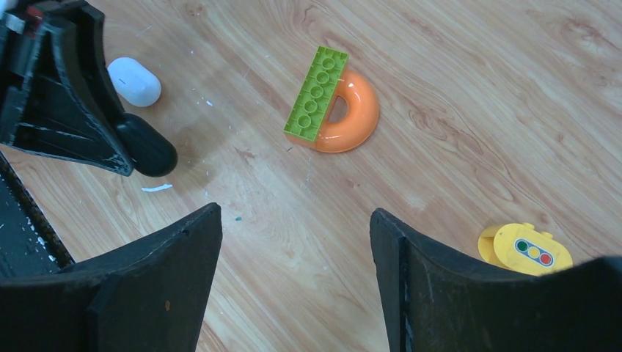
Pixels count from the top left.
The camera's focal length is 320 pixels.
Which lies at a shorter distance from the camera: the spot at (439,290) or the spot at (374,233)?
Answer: The nearer one is the spot at (439,290).
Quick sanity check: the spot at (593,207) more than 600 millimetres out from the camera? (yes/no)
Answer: No.
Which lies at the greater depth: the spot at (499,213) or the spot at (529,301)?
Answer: That would be the spot at (499,213).
